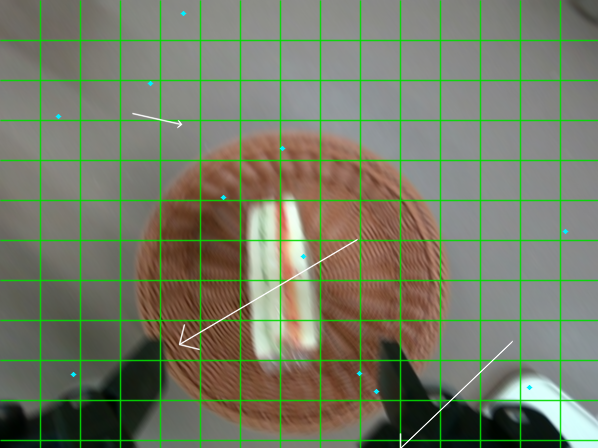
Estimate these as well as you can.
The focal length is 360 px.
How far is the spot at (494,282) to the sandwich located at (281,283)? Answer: 24.9 centimeters.
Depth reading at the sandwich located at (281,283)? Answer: 28.9 centimeters.
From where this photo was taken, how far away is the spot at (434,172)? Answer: 37.8 centimeters.
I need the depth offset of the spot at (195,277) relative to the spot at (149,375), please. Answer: 25.2 centimeters.
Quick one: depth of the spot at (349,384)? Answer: 37.3 centimeters.
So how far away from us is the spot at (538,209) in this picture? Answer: 38.2 centimeters.
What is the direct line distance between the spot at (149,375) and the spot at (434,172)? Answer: 33.3 centimeters.
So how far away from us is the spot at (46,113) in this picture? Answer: 37.5 centimeters.
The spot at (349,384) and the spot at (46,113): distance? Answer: 42.2 centimeters.
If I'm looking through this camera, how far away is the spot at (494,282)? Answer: 39.3 centimeters.
